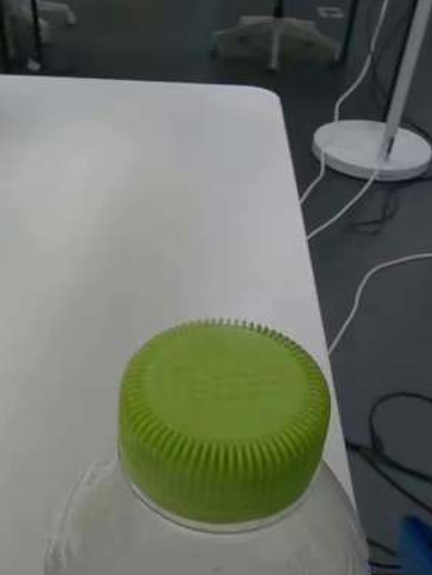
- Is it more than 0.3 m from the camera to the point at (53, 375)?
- Yes.
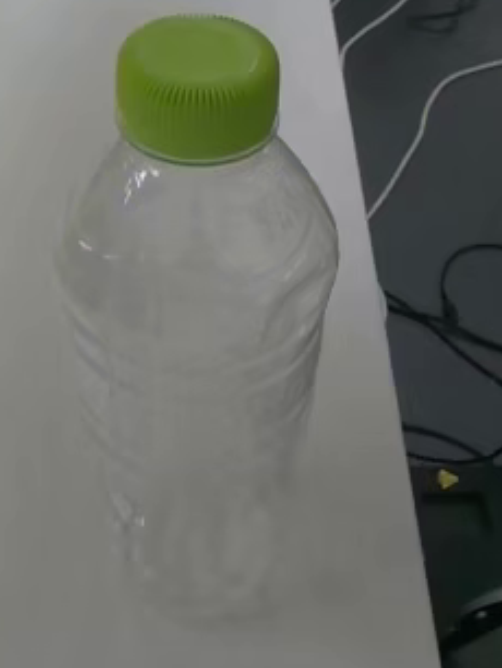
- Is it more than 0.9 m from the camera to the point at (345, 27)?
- Yes.
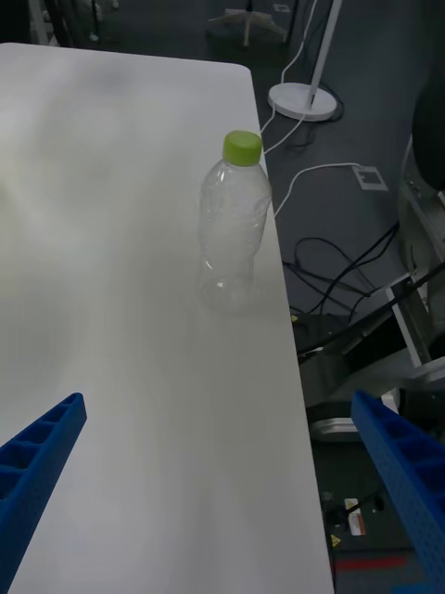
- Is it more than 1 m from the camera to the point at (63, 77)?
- No.
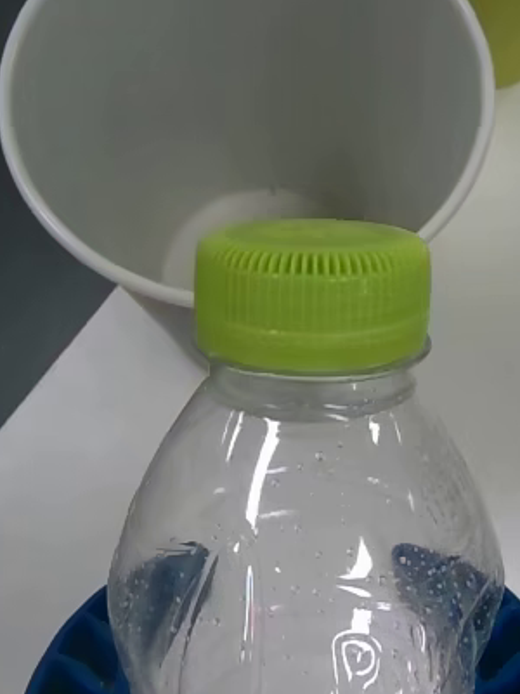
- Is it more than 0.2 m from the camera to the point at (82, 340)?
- Yes.
